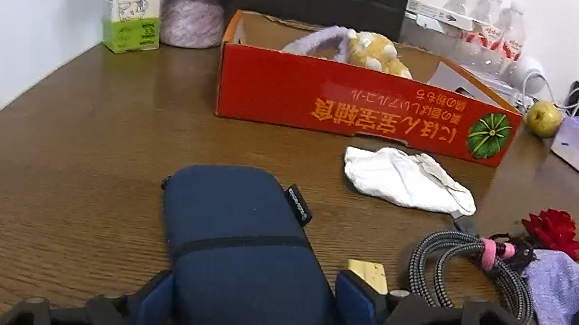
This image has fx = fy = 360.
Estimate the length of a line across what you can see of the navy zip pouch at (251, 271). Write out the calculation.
Real size ≈ 6.2 cm
Edge pixels: (175, 279), (318, 265)
Size in pixels = sqrt((318 - 175)^2 + (279 - 265)^2) = 144 px
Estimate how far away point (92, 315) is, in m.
0.084
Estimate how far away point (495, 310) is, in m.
0.079
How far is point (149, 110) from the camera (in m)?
0.322
